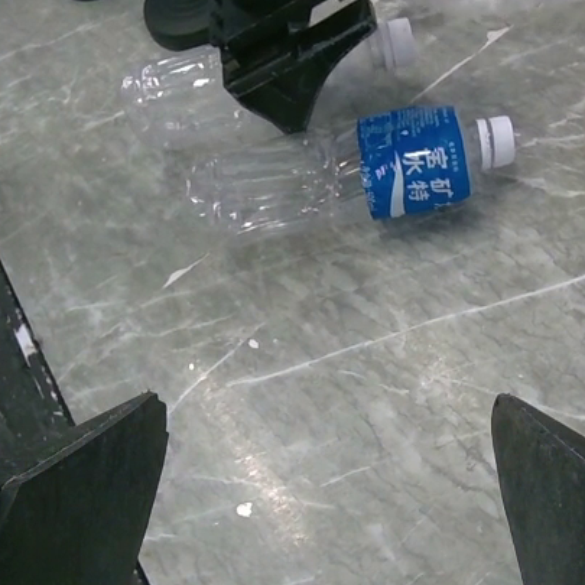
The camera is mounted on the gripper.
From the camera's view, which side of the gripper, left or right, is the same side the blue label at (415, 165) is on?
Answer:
Right
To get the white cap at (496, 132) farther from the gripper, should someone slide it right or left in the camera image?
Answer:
Right
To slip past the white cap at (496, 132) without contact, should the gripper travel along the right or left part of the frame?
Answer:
Left
